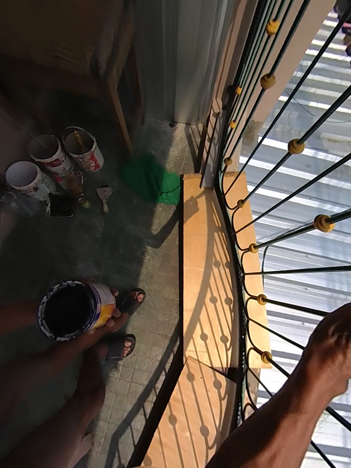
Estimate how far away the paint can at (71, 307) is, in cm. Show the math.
Edges: (38, 308), (115, 308)
Real size ≈ 16.1 cm
Apparent size = 115 − 38 = 77 px
Focal length ≈ 190 px
Depth = focal length × real size / apparent size = 190 × 16.1 / 77 = 39.7 cm
